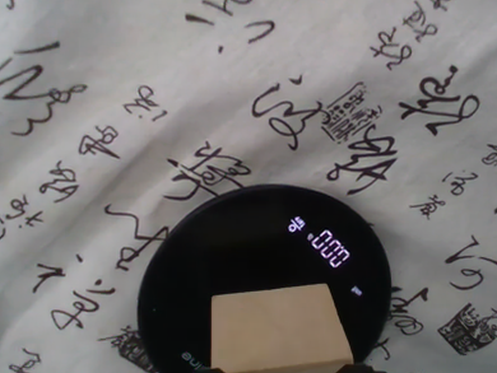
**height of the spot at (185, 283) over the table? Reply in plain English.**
It's 1.6 cm up.

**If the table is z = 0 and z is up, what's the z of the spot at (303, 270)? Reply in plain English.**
It's 1.6 cm up.

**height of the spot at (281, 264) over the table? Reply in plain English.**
It's 1.6 cm up.

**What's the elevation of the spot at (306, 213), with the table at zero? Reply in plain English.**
Its height is 1.6 cm.

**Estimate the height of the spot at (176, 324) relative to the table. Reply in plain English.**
It's 1.7 cm up.

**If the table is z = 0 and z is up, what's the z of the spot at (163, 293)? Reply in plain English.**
Its height is 1.6 cm.

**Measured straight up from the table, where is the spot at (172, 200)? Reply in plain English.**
It's 0.0 cm up.

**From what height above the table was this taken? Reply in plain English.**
It's 29.4 cm up.

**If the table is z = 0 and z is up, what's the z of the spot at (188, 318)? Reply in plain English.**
Its height is 1.7 cm.

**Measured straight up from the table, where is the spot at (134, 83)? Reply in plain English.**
It's 0.0 cm up.

